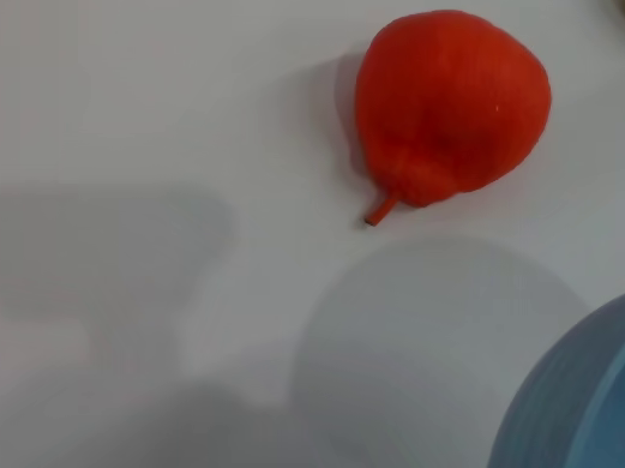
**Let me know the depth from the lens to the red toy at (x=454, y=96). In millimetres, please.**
The depth is 295 millimetres.

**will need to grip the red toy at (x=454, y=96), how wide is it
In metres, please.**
Maybe 0.081 metres.

